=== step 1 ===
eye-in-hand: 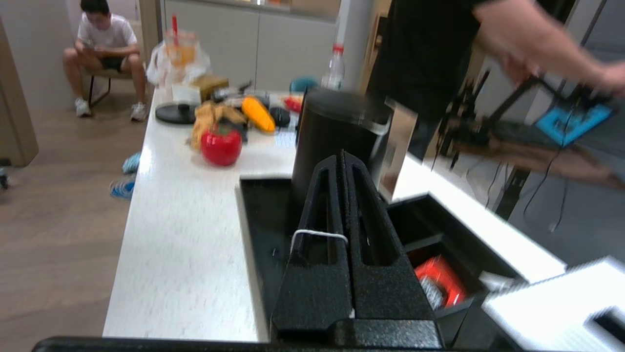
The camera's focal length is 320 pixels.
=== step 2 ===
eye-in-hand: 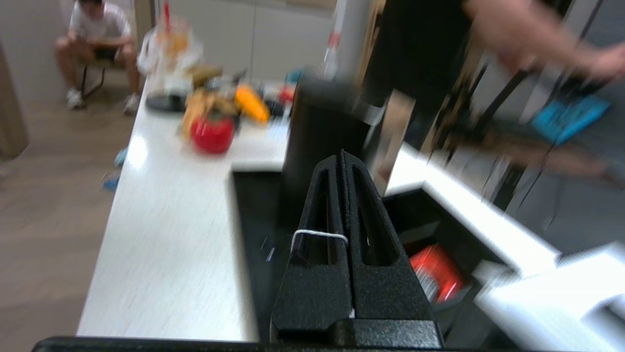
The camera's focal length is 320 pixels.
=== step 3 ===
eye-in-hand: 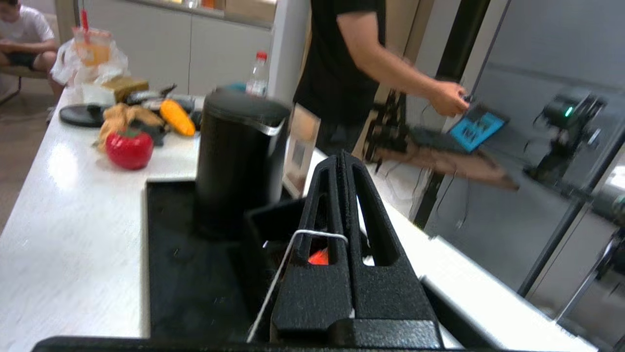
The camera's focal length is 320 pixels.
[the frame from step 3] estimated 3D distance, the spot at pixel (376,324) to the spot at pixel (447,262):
201 mm.
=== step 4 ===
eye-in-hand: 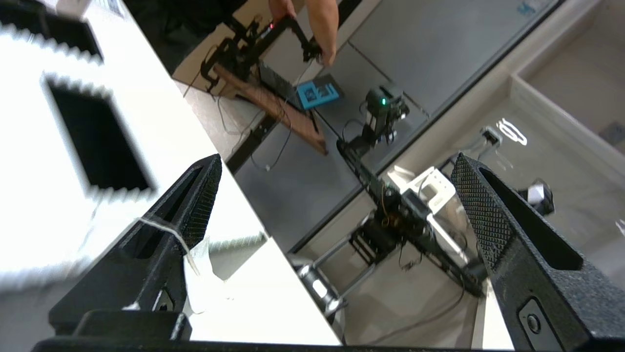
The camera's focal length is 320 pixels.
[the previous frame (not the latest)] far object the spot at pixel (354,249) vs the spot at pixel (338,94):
The spot at pixel (338,94).
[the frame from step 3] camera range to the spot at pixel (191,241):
433 mm.
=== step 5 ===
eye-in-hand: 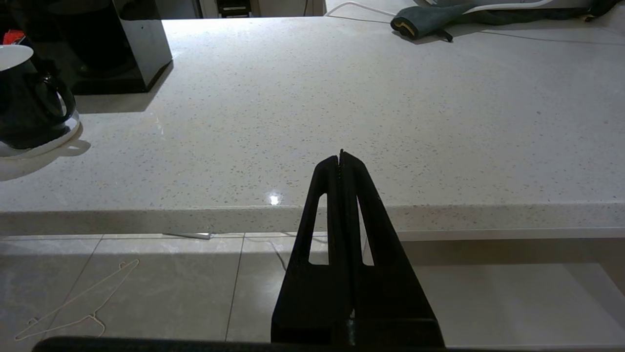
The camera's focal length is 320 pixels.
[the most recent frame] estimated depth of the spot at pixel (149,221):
299 mm.
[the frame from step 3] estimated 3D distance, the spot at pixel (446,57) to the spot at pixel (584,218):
2321 mm.
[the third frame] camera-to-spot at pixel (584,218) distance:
1134 mm.
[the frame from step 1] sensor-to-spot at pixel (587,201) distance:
1197 mm.
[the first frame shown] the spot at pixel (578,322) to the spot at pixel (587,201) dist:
1376 mm.
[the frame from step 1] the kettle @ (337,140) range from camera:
380 mm.
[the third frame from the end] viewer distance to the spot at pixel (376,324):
63 mm.
